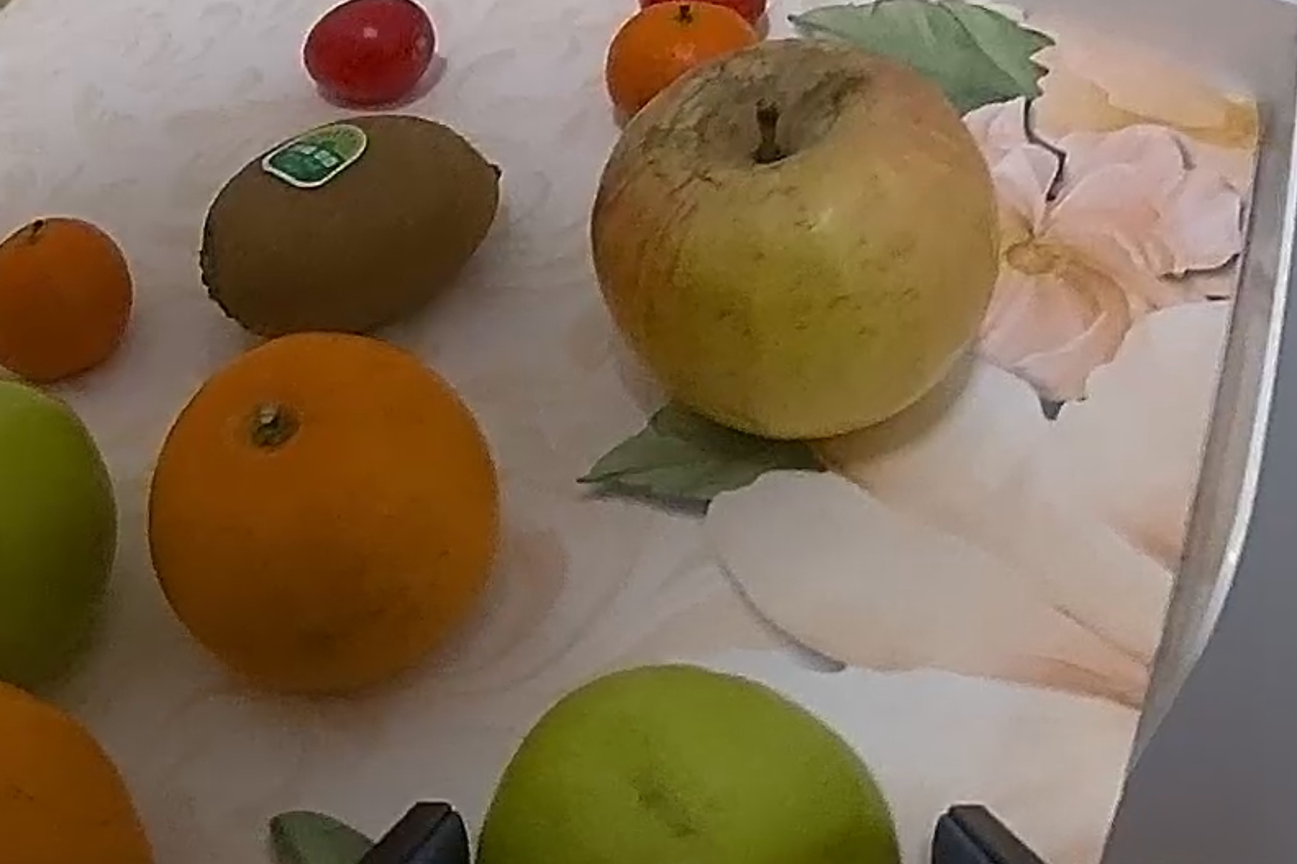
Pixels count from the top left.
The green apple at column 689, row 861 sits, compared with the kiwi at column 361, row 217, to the right in the photo.
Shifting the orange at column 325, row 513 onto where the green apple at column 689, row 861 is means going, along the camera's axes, 53 mm to the right, 36 mm down and 52 mm back.
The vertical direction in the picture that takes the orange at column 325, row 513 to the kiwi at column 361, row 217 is up.
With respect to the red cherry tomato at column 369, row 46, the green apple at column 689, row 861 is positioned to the right in the frame.
